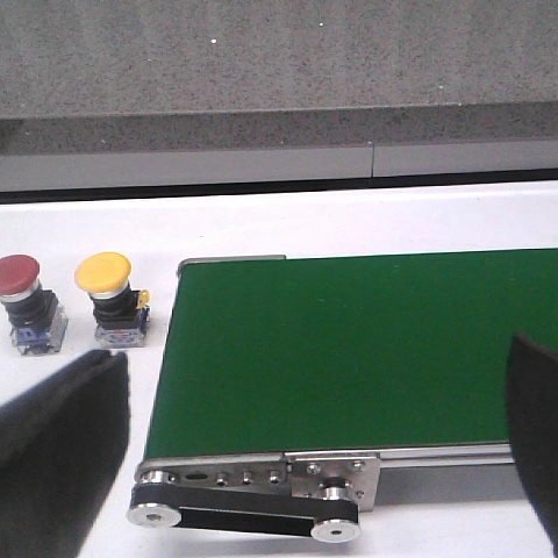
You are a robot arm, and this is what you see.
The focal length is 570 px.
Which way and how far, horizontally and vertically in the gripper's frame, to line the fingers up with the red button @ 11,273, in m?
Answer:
Left 0.211 m; down 0.082 m.
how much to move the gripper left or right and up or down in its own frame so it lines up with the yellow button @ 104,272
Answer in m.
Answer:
Left 0.147 m; down 0.082 m.
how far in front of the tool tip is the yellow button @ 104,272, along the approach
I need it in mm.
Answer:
282 mm.
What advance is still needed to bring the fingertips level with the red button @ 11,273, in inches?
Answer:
11.0 in.
